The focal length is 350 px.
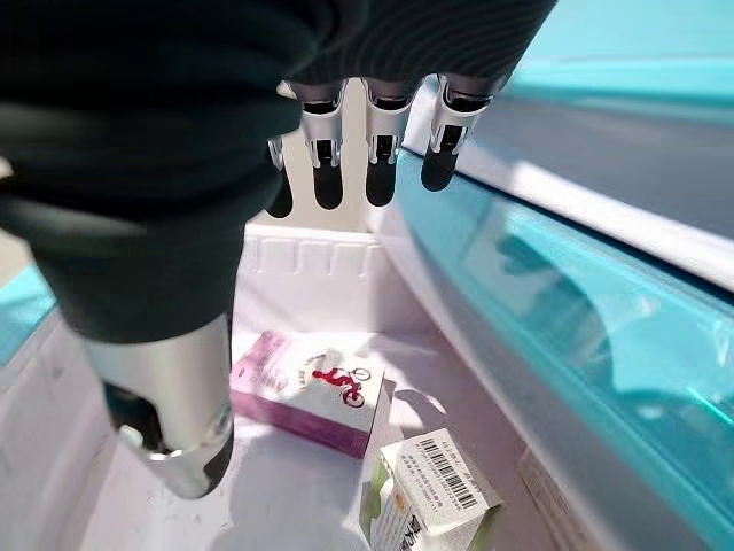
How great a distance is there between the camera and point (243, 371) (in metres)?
0.25

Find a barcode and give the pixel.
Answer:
[447, 468]

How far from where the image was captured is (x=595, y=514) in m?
0.10

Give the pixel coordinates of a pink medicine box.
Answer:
[311,389]

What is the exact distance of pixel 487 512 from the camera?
0.14m

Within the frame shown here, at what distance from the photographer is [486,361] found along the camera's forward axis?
0.15 metres

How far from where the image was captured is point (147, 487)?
19.1cm

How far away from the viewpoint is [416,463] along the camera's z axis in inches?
6.22
